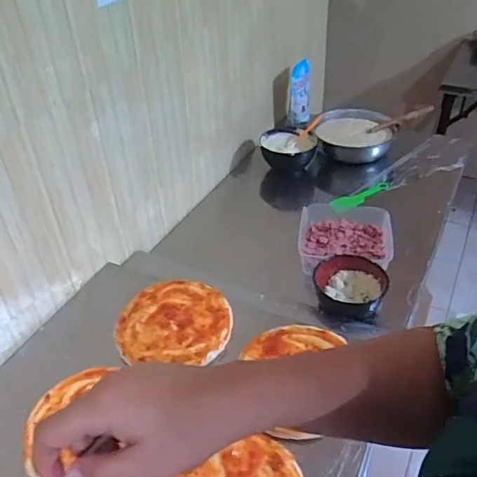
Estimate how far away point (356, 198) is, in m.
1.304
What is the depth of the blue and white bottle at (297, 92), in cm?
165.4
